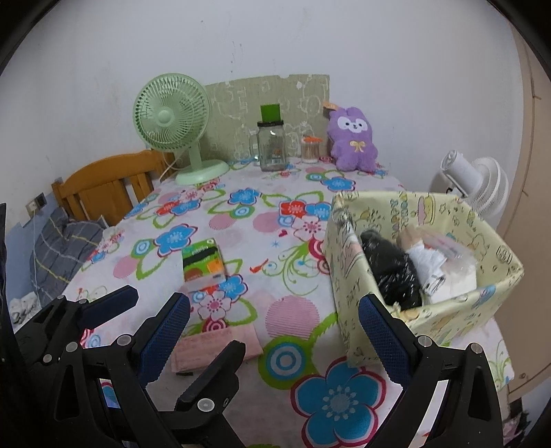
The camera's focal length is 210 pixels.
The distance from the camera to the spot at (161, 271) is 285 millimetres.
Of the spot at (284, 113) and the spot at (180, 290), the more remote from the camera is the spot at (284, 113).
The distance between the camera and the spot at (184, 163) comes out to 704 millimetres.
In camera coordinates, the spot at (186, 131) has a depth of 441 millimetres.
